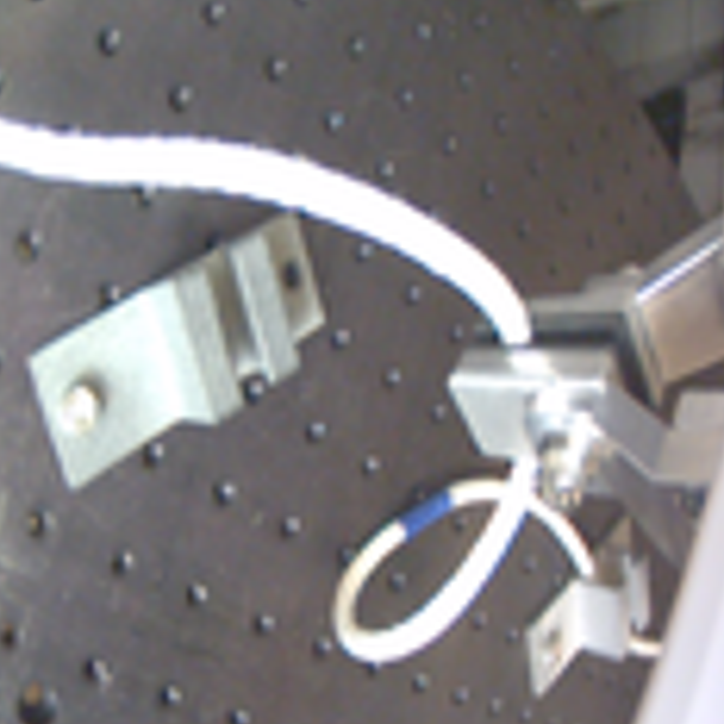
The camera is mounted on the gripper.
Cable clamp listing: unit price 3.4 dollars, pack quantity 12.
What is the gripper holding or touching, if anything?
The metal gripper at the right appears to be holding a metal block or clamp that has a white cable running through it.

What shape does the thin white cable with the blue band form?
A teardrop-like loop

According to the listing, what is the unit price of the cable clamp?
3.4 dollars

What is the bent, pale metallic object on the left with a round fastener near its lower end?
It is a metal bracket.

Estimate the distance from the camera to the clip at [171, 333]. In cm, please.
16.5

